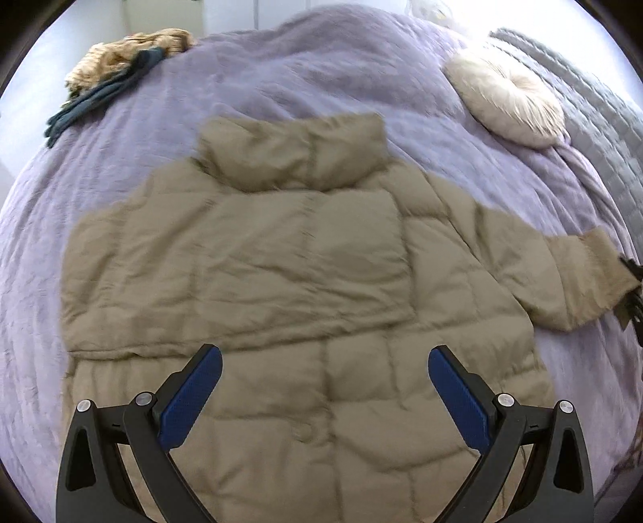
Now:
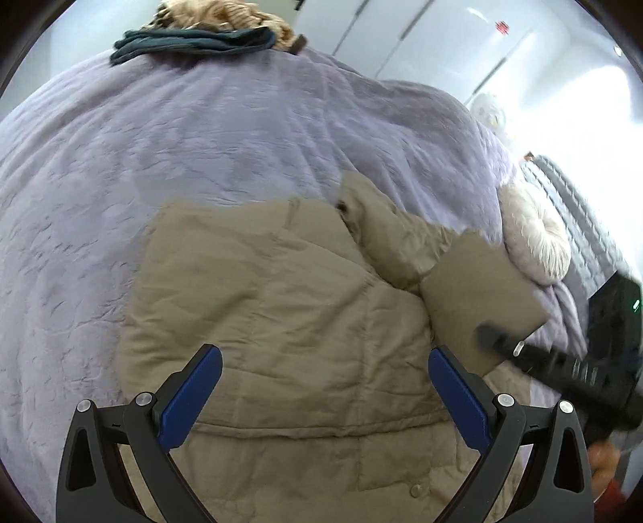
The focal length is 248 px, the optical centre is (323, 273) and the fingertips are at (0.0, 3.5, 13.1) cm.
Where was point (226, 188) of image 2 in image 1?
[124, 190]
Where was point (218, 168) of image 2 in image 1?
[120, 179]
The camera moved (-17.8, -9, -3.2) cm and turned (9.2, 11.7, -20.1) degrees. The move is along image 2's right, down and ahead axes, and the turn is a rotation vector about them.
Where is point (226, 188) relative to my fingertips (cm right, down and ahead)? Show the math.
Match in image 1: (124, 190)
Lens distortion: too large to triangulate
Depth by eye ~ 26.0 cm
Right of the camera ~ -11.3 cm
Down from the camera ~ -9.8 cm
Offset = (right, down, depth) - fingertips = (-11.3, -9.8, 26.0) - (0.0, 3.5, 13.1) = (-11.3, -13.3, 12.9) cm
Between the fingers? no
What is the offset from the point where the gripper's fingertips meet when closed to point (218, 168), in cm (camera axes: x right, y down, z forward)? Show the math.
Match in image 1: (120, 179)
Lens distortion: too large to triangulate
Depth by eye ~ 26.8 cm
Right of the camera ~ -13.0 cm
Down from the camera ~ -13.0 cm
Offset = (right, down, depth) - fingertips = (-13.0, -13.0, 26.8) - (0.0, 3.5, 13.1) = (-13.0, -16.5, 13.7) cm
Between the fingers? no
